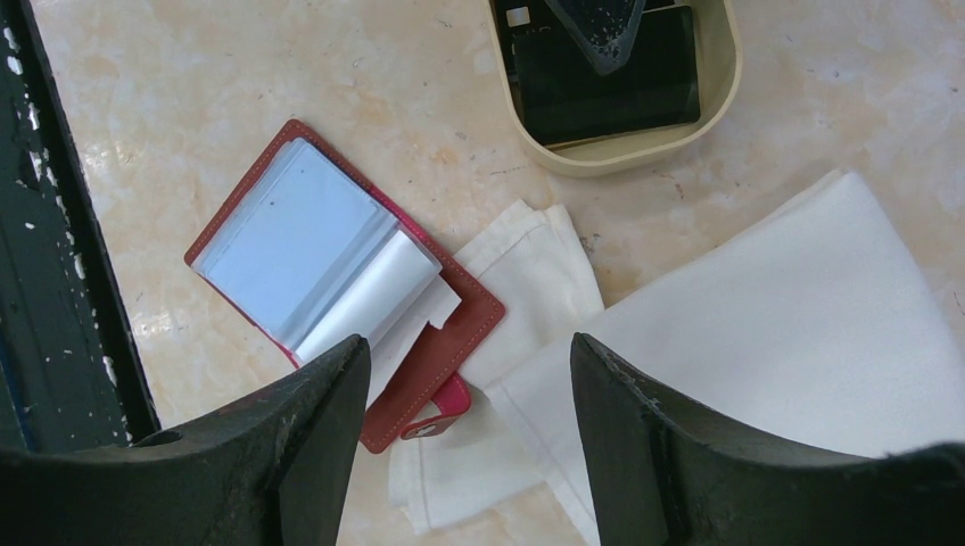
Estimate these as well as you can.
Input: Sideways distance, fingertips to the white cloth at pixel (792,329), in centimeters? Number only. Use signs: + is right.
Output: 14.5
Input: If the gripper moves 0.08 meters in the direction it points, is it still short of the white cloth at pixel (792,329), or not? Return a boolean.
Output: False
